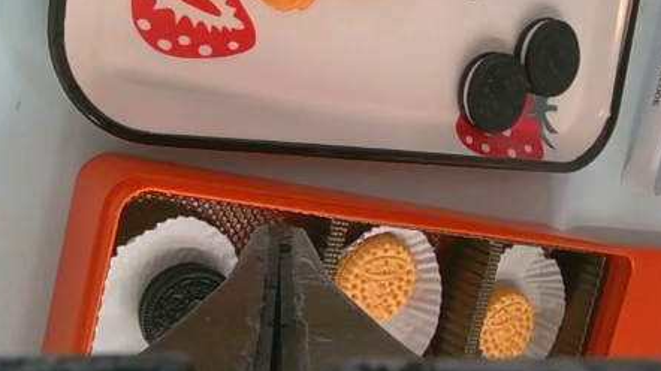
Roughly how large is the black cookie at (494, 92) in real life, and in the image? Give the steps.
True span: about 4.5 cm
Endpoints: (494, 53), (494, 132)
Apparent span = 132 - 53 = 79 px
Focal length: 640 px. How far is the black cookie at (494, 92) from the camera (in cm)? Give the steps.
Depth = focal length * true span / apparent span = 640 * 4.5 / 79 = 36.5 cm
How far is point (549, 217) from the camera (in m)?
0.427
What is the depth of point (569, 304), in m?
0.407
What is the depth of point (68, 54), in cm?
25.5
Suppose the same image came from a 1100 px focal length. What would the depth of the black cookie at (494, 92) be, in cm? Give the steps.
Depth = focal length * true span / apparent span = 1100 * 4.5 / 79 = 62.7 cm
